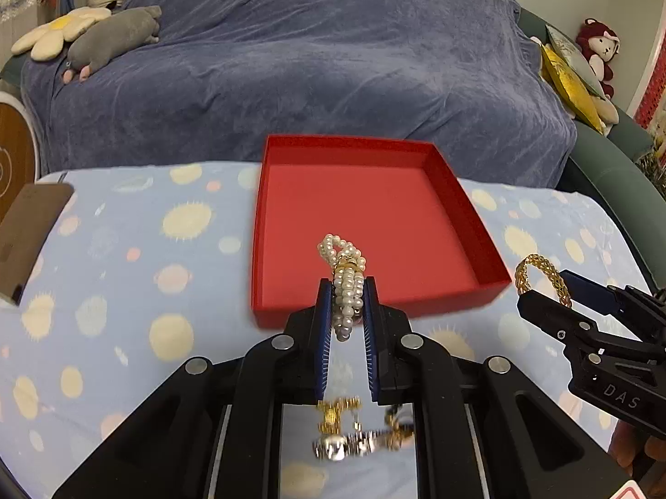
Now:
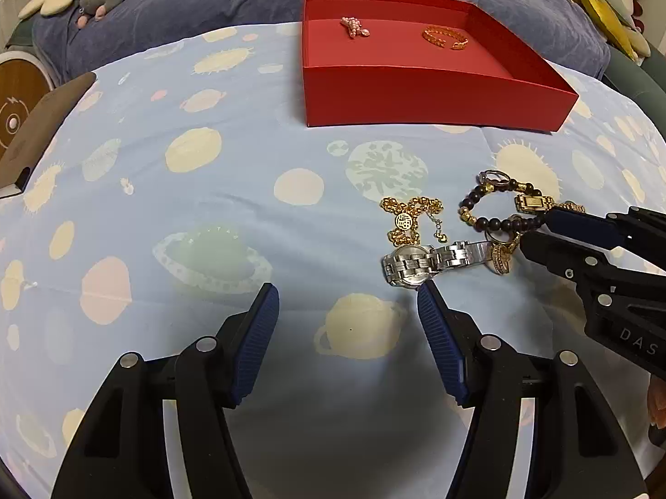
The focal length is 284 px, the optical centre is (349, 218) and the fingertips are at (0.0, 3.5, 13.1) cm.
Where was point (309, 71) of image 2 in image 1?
[260, 311]
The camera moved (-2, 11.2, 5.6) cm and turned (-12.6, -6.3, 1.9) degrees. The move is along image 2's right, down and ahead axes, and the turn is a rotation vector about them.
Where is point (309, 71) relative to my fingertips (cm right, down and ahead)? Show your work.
In image 1: (260, 311)
Lens distortion: too large to triangulate
Depth by eye ≈ 15.3 cm
Right of the camera ≈ -2.4 cm
Down from the camera ≈ -8.9 cm
Offset = (right, down, depth) - fingertips = (-2.4, -8.9, 15.3) - (0.0, 3.5, 13.1) = (-2.4, -12.4, 2.2) cm
Between the fingers? no
